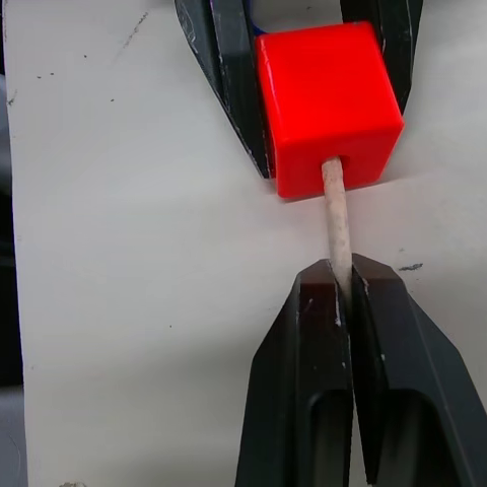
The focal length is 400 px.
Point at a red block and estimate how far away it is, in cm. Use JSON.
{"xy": [332, 107], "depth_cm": 8.7}
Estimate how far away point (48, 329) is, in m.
0.099
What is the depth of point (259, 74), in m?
0.093
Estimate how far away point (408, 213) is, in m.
0.103
